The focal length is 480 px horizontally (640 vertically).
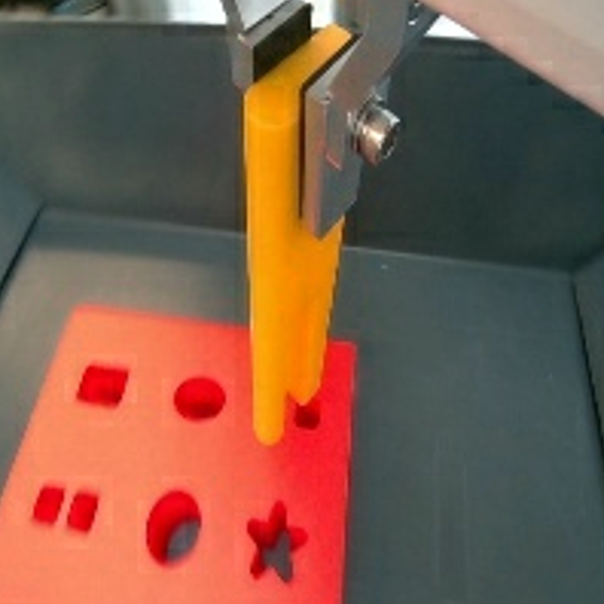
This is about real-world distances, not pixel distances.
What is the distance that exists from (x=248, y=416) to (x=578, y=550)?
0.237 meters

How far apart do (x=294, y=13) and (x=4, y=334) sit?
1.348ft

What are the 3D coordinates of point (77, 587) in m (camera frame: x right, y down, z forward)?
(-0.136, 0.130, 0.284)

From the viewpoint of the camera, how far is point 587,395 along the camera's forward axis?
15.39 inches

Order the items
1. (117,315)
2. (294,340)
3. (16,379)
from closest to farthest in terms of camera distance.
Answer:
(294,340)
(117,315)
(16,379)

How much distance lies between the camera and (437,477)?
36.3 centimetres

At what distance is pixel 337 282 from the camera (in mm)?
445

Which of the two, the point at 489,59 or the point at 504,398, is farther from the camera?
the point at 504,398

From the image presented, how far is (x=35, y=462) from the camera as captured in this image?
1.048 feet

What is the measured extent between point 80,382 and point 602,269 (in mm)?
433

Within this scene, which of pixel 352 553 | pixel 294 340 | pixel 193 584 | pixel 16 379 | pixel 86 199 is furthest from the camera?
pixel 86 199

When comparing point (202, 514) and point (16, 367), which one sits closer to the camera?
point (202, 514)

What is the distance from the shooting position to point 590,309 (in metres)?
0.414

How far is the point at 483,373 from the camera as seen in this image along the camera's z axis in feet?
1.313

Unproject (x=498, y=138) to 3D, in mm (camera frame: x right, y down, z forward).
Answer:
(158, -99, 388)

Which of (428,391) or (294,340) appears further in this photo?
(428,391)

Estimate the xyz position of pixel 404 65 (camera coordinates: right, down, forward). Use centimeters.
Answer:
(7.9, -13.8, 36.8)

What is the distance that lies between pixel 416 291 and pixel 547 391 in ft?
0.396

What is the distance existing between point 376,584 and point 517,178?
0.266m

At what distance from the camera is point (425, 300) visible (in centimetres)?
43.4

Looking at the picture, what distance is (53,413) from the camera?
33.6 cm

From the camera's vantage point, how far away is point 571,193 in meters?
0.401
